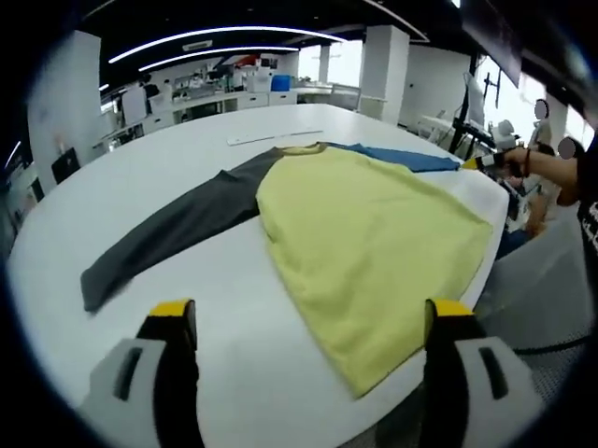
At what distance from the camera does point [281, 264] appear? I need it in inches. Digits only.
7.8
How far from the camera would you say point [291, 91] is? I need it in inches. Digits only.
88.1
What's the camera depth reading for point [383, 109]? I need it in inches. Digits only.
137.8
